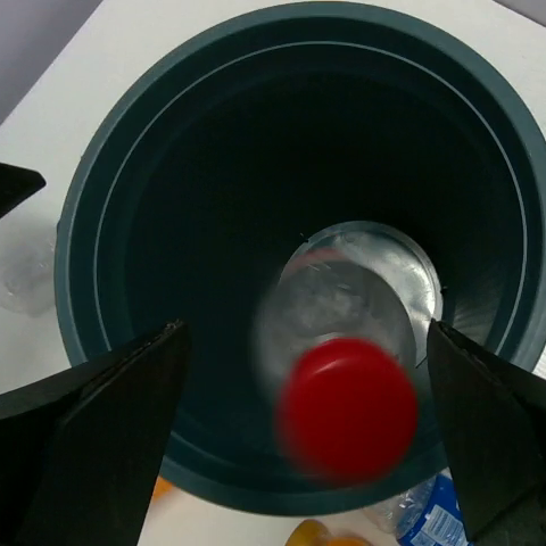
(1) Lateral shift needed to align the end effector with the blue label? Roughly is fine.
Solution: right: 0.09 m
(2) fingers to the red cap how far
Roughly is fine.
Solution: 0.03 m
